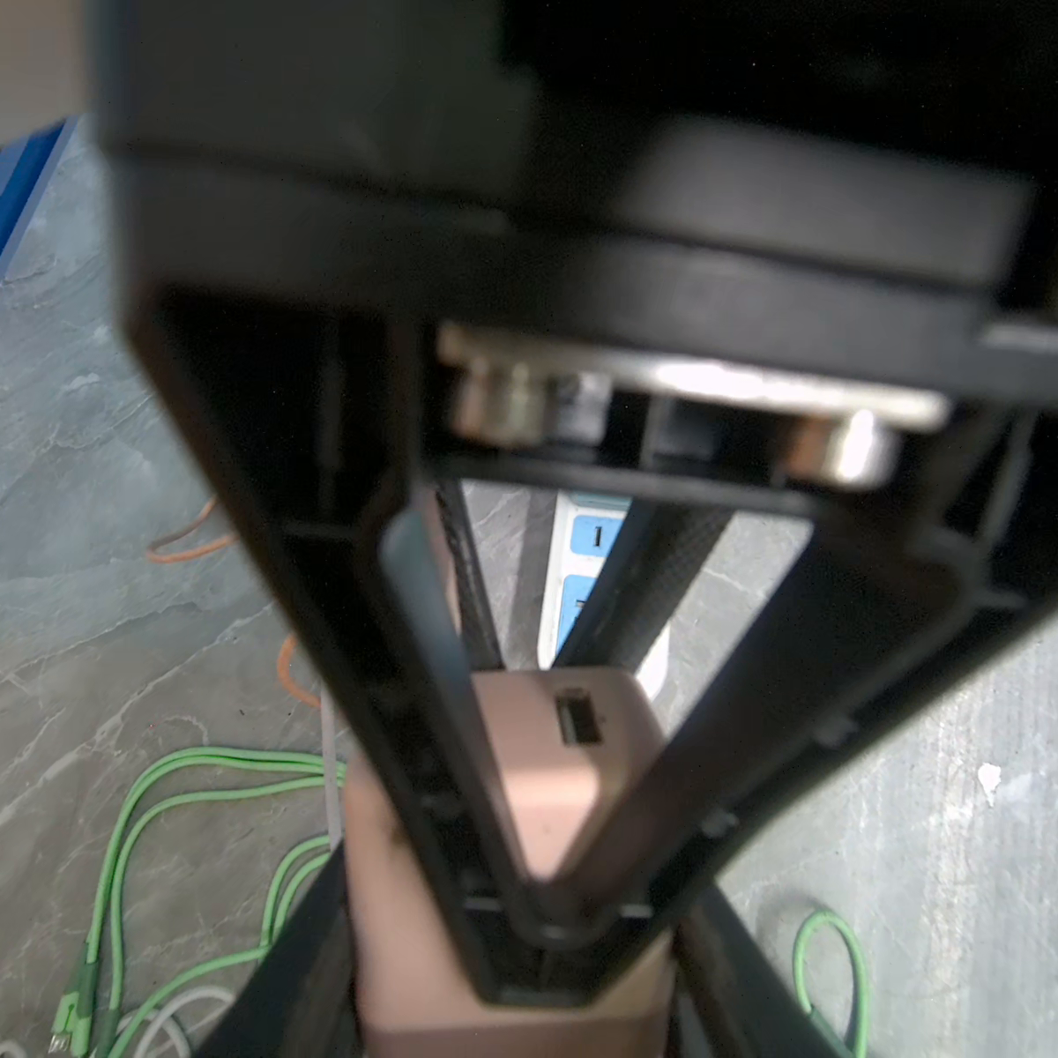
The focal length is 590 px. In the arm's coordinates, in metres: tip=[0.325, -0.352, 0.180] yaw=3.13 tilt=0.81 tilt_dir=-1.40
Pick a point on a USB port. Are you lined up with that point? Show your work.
USB port: pixel (577, 718)
Going straight down, the gripper lands at: (519, 853)
Gap right in the picture ≈ 0.013 m
Gap up in the picture ≈ 0.018 m
Picture right, in the arm's axes = (cos(yaw), sin(yaw)) = (cos(3.13), sin(3.13)) = (-1.000, 0.012)
Picture up, in the arm's axes = (-sin(yaw), cos(yaw)) = (-0.012, -1.000)
Move = gap right × picture right + gap up × picture up = 0.013 × (-1.000, 0.012) + 0.018 × (-0.012, -1.000) = (-0.013, -0.018) m
New position = tip + move = (0.325, -0.352) + (-0.013, -0.018) = (0.312, -0.370) m
Length of the move = √((-0.013)² + (-0.018)²) = 0.022 m
Lined up (within 0.02 m)? 0.022 ≥ 0.02, so no
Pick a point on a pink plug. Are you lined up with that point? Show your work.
Pink plug: pixel (560, 805)
Going straight down, the gripper lands at: (519, 853)
Gap right in the picture ≈ 0.010 m
Gap up in the picture ≈ 0.009 m
Picture right, in the arm's axes = (cos(yaw), sin(yaw)) = (cos(3.13), sin(3.13)) = (-1.000, 0.012)
Picture up, in the arm's axes = (-sin(yaw), cos(yaw)) = (-0.012, -1.000)
Move = gap right × picture right + gap up × picture up = 0.010 × (-1.000, 0.012) + 0.009 × (-0.012, -1.000) = (-0.010, -0.009) m
New position = tip + move = (0.325, -0.352) + (-0.010, -0.009) = (0.315, -0.361) m
Length of the move = √((-0.010)² + (-0.009)²) = 0.013 m
Lined up (within 0.02 m)? 0.013 < 0.02, so yes
